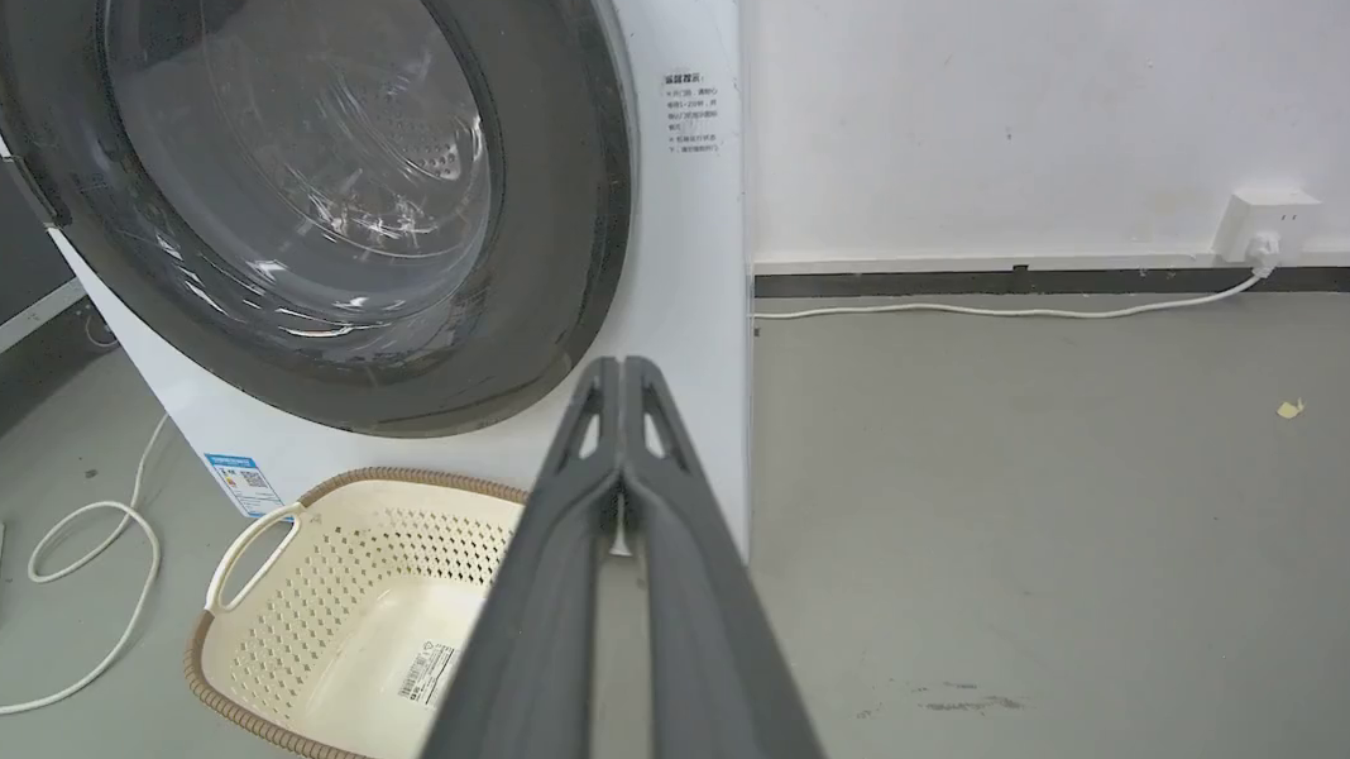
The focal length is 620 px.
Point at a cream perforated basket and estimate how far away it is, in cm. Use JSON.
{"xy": [325, 653], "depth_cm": 61.2}
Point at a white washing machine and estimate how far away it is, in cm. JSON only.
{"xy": [359, 103], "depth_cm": 44.4}
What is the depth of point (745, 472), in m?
0.53
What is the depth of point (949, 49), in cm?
77.3
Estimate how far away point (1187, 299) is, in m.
0.86
